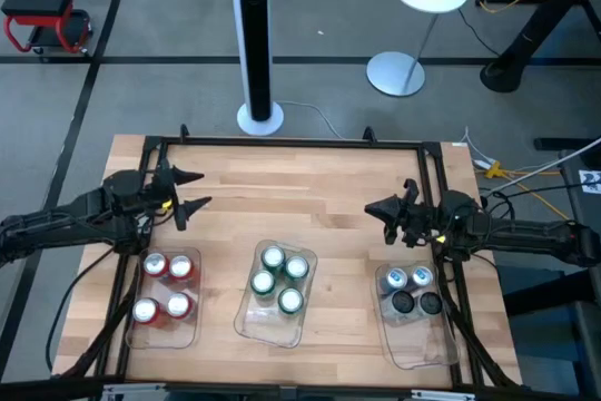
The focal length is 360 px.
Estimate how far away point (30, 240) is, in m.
0.838
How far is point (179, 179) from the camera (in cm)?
88.9
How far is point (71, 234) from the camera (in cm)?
88.0
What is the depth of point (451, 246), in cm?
91.5
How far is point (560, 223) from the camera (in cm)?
77.1
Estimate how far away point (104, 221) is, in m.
0.788
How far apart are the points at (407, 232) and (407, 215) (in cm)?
5.1
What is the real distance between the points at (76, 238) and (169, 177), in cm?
31.1
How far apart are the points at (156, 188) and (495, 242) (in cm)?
82.7
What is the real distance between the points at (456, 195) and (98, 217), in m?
0.782
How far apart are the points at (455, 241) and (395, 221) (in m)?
0.187
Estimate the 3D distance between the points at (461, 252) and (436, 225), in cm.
14.0
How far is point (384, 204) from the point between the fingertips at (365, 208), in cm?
4.6
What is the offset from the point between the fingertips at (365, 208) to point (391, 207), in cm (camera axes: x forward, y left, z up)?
-2.3, -5.5, 0.3
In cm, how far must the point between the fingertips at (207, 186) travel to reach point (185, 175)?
6.0
